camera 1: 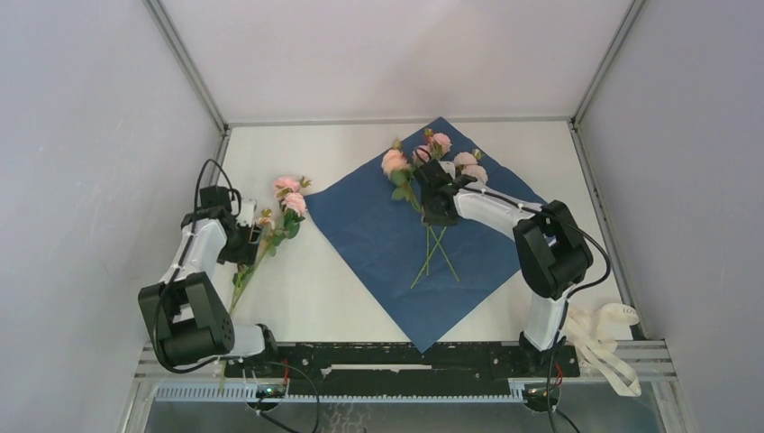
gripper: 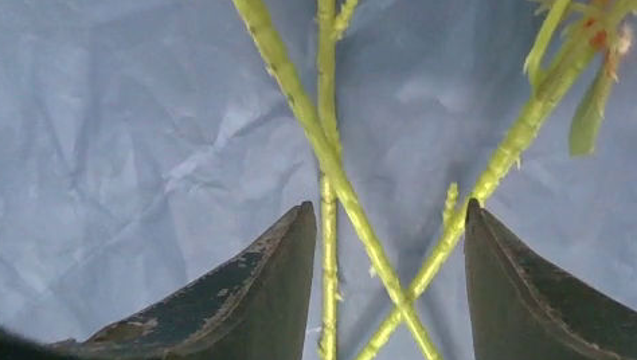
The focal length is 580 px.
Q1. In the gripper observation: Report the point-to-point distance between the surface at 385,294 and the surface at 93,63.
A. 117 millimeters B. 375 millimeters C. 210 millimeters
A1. A

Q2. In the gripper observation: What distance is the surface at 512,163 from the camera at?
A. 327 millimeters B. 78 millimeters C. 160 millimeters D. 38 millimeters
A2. C

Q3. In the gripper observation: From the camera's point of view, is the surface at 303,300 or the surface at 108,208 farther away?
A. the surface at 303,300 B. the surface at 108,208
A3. B

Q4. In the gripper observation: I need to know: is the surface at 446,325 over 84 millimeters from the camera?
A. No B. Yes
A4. B

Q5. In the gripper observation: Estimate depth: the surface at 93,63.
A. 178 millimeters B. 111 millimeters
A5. A

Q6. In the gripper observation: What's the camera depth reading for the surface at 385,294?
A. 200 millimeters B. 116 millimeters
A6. A

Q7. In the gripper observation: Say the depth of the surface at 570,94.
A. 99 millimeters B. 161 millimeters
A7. B

